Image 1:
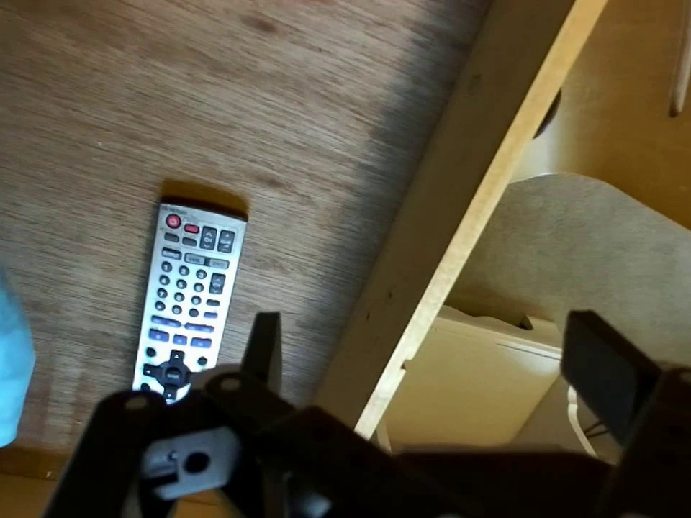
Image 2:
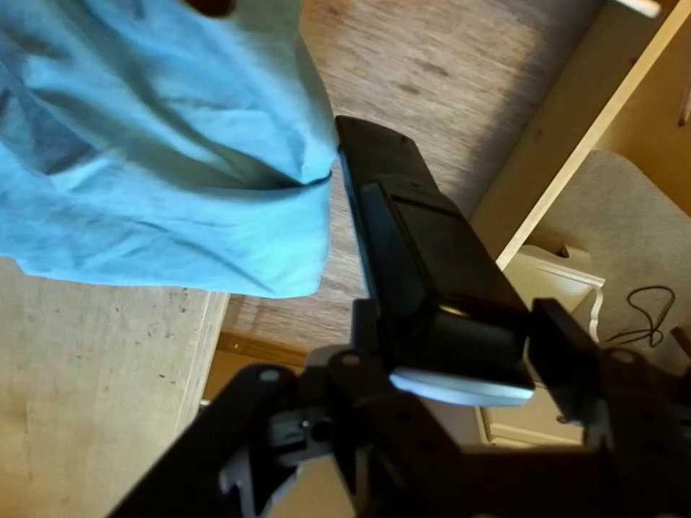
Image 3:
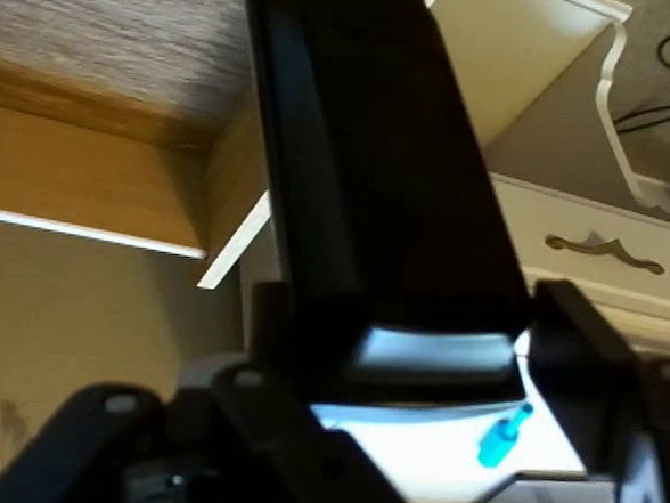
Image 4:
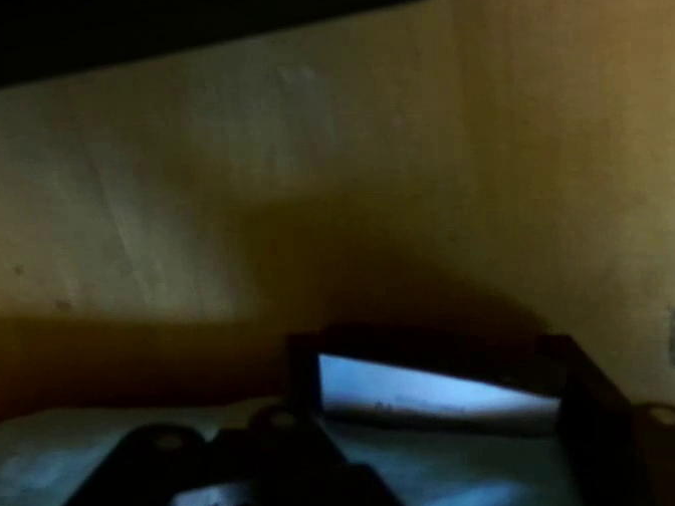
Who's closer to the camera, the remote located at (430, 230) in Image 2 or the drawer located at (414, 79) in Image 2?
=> It's the remote.
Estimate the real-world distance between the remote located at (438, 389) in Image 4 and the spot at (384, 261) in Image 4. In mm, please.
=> Roughly 37mm in a straight line.
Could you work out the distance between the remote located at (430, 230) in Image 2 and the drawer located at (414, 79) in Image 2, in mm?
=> approx 276mm
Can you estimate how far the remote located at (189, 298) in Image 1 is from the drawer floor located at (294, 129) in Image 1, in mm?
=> Around 121mm, point to point.
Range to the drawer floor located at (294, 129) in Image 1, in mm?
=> 291mm or so.
